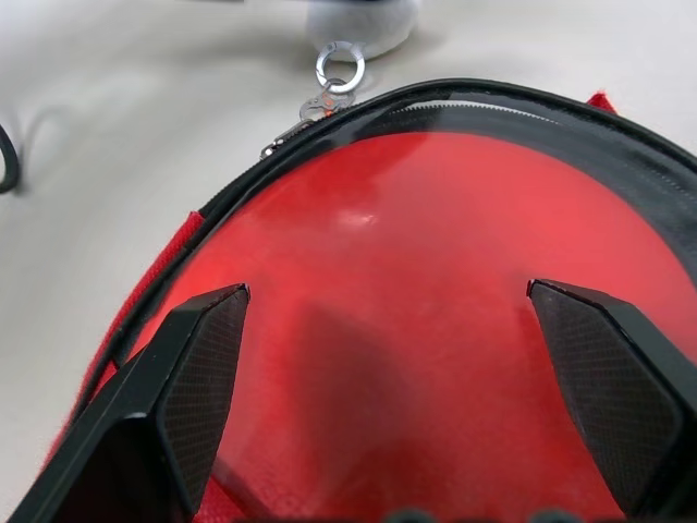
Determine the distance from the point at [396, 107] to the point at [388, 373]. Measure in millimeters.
92 millimeters

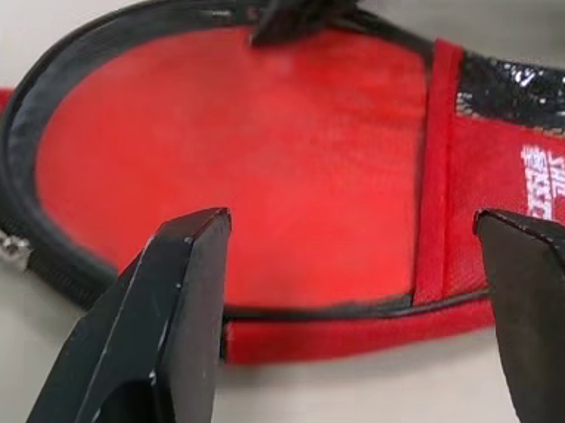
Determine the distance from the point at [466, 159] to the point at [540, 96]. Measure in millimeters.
50 millimeters

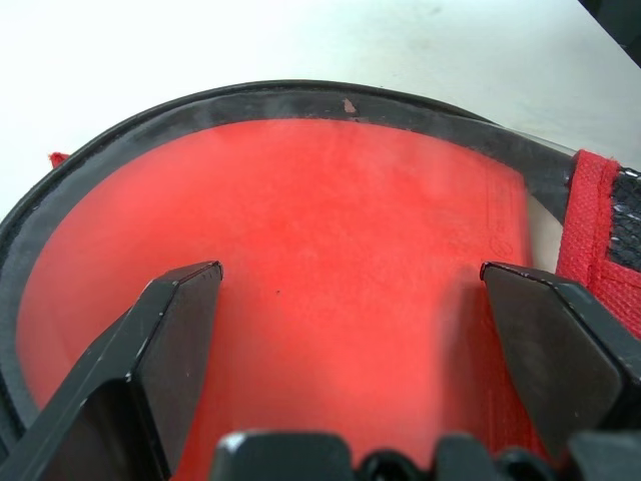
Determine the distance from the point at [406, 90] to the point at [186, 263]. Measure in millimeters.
135 millimeters

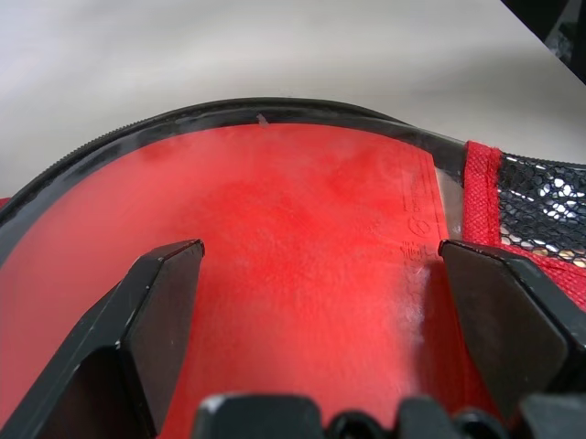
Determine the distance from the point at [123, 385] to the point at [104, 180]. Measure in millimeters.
107 millimeters

